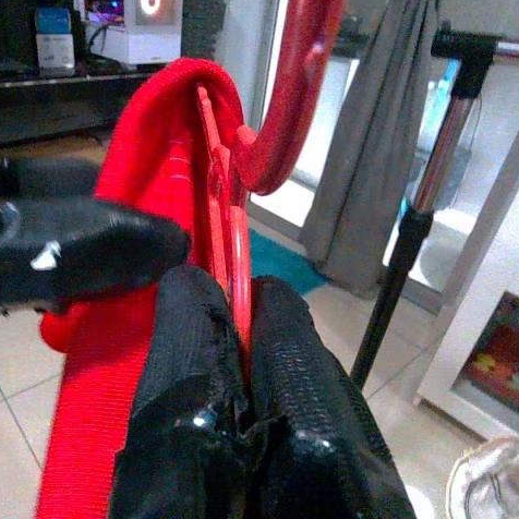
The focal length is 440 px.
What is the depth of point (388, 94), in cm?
113.7
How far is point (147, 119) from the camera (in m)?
0.145
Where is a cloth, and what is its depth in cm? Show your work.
Position in the image: (379, 83)
Endpoints: (337, 126), (415, 149)
Size in the image = √((415 - 337)² + (149 - 126)²) = 81 px
Physical size ≈ 22.5 cm
Depth = focal length × physical size / size in the image = 440 × 22.5 / 81 = 122.2 cm
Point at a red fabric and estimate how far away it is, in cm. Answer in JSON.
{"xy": [156, 164], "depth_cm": 15.6}
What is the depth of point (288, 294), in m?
0.083
